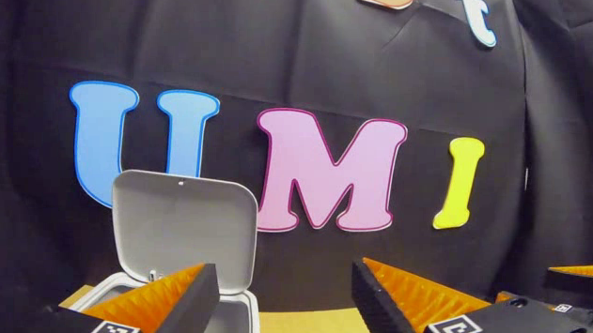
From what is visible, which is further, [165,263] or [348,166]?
[348,166]

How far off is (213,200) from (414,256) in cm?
64.6

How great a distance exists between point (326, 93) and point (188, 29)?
338 millimetres

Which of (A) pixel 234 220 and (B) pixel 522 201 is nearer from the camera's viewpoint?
(A) pixel 234 220

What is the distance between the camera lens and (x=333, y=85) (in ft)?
2.079

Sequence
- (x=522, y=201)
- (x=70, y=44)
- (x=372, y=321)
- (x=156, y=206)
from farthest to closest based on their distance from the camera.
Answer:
(x=522, y=201), (x=70, y=44), (x=156, y=206), (x=372, y=321)

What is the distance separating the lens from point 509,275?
2.799 ft

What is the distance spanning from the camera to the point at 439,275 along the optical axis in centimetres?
81.3

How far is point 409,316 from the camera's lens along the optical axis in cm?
9.4

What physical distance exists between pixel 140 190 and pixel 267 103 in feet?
1.139

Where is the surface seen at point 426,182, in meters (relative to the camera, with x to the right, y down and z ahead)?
(0.334, 0.057, 0.727)

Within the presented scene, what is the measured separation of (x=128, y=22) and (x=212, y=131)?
328 mm

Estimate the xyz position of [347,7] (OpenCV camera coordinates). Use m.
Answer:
(0.129, -0.430, 0.619)

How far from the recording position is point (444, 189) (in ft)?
2.452

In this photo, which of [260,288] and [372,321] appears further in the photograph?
[260,288]

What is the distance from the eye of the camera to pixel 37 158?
48.5 cm

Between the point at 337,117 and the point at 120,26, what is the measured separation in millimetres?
528

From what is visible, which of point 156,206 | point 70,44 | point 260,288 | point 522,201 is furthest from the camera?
point 522,201

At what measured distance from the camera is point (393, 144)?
2.260 ft

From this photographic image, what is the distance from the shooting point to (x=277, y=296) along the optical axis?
70.0 cm

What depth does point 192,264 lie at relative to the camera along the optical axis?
14.89 inches

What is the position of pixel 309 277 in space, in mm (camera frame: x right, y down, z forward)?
(35, 320, 712)

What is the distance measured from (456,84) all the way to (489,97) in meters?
0.150
